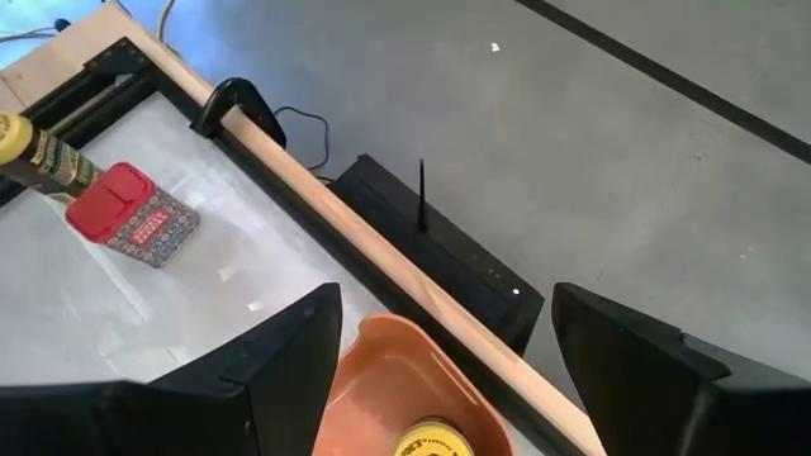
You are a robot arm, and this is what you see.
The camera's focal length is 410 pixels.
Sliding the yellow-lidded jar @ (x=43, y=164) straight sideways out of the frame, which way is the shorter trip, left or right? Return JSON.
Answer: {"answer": "left"}
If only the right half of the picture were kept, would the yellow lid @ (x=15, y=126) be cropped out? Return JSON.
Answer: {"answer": "yes"}
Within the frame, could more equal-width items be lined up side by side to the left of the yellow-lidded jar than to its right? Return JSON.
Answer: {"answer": "no"}
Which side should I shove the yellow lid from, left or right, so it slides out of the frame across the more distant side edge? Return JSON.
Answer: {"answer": "left"}
